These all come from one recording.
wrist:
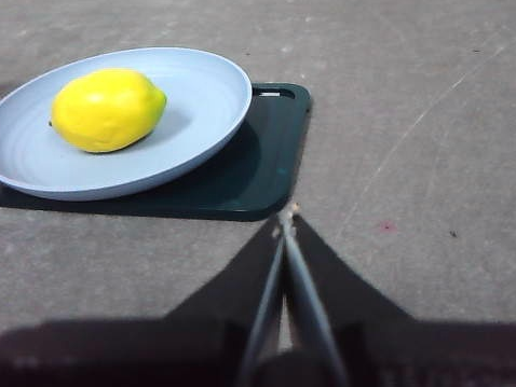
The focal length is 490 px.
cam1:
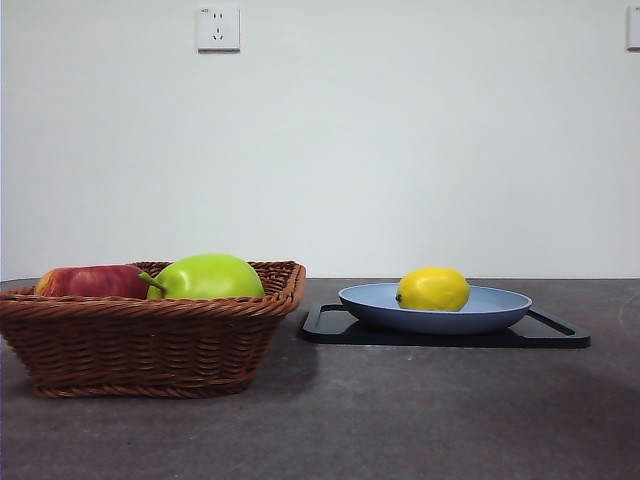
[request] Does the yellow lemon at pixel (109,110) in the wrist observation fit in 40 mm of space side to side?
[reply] no
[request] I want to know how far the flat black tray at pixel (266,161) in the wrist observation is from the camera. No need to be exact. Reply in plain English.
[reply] Roughly 340 mm from the viewpoint.
